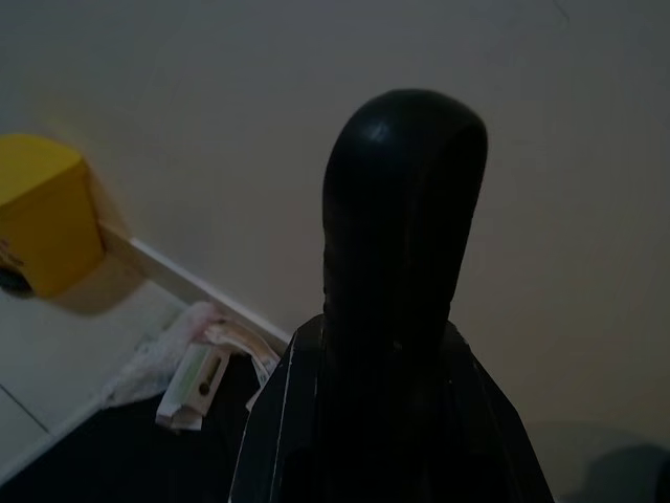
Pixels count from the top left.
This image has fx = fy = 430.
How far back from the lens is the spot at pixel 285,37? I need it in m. 0.342 meters
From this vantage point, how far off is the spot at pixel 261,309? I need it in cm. 58.8 centimeters
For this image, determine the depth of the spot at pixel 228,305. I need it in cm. 61.6 centimeters
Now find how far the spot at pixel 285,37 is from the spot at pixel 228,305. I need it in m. 0.390 meters
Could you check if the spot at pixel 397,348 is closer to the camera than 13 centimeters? yes
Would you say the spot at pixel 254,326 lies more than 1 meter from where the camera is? no
